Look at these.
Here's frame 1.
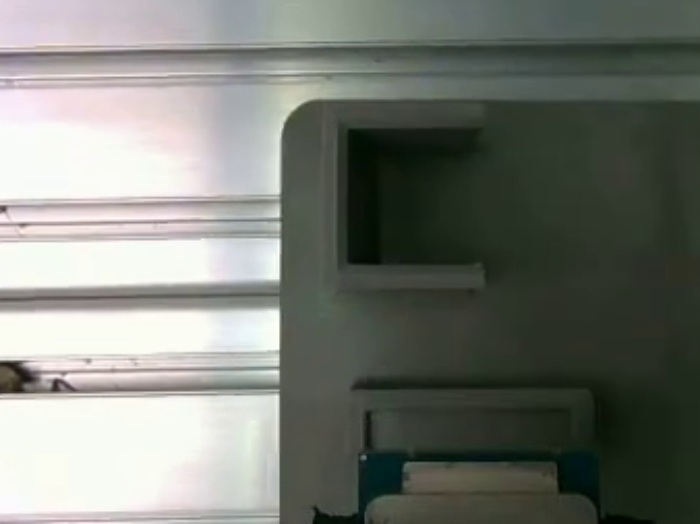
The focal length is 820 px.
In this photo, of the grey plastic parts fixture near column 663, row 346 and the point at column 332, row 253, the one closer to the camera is the point at column 332, row 253.
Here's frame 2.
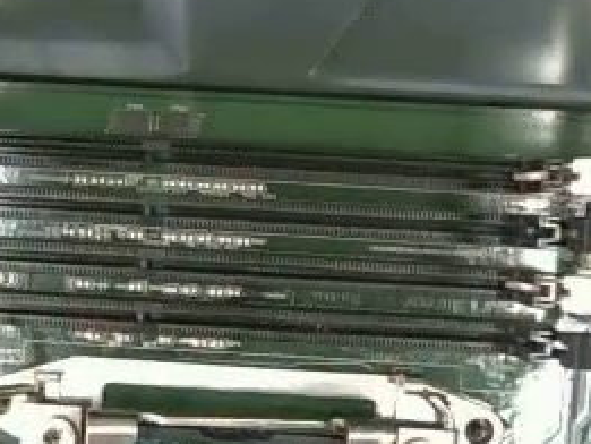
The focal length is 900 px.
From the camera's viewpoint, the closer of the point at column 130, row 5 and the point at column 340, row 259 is the point at column 130, row 5.
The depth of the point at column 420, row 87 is 17 cm.
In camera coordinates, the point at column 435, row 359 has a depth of 18 cm.
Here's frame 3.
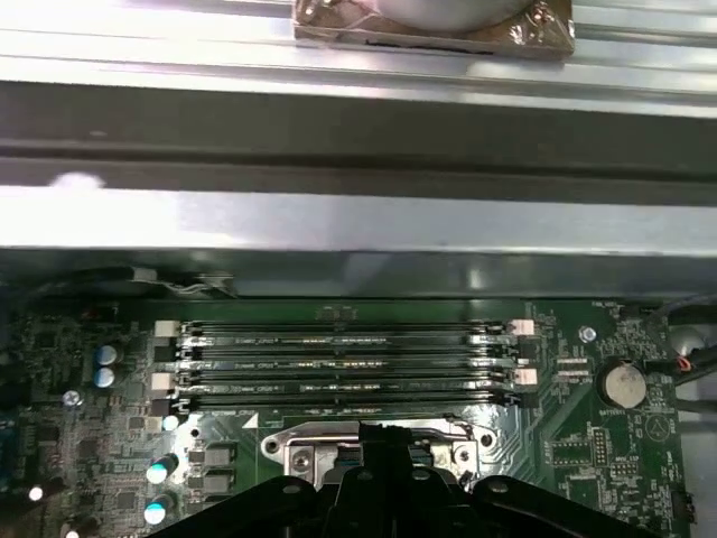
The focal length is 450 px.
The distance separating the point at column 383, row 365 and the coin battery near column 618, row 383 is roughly 11 cm.
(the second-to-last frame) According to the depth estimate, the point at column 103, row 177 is 17 cm from the camera.
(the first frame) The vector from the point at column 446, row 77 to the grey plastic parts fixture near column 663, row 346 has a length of 9 cm.
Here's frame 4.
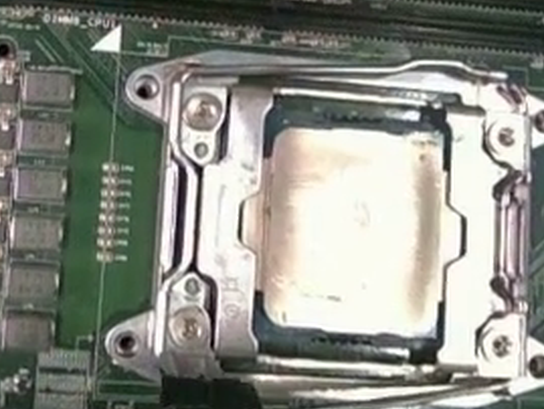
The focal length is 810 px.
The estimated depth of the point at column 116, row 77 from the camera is 18 cm.
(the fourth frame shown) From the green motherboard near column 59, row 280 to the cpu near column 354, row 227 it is 7 cm.
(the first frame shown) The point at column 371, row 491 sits 15 cm from the camera.
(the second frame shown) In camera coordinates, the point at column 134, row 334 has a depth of 17 cm.
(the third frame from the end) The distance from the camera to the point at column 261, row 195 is 18 cm.
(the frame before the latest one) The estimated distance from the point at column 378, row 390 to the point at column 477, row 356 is 5 cm.
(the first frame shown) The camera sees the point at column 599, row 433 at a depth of 20 cm.
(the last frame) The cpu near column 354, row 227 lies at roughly 18 cm from the camera.
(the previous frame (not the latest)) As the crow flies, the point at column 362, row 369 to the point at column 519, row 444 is 8 cm.
